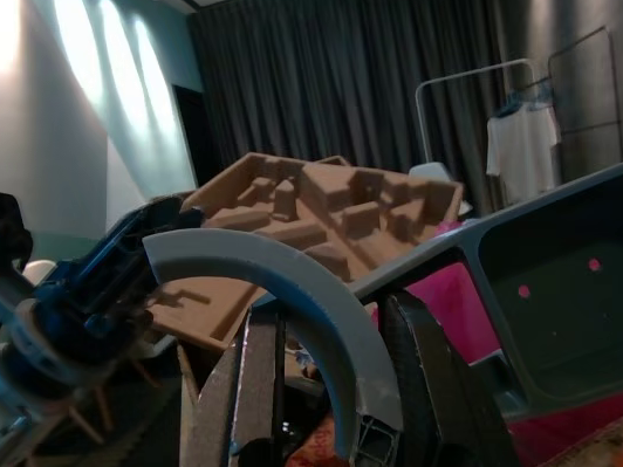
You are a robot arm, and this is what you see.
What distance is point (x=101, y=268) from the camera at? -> Approximately 238 mm.
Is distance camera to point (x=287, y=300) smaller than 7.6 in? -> Yes.
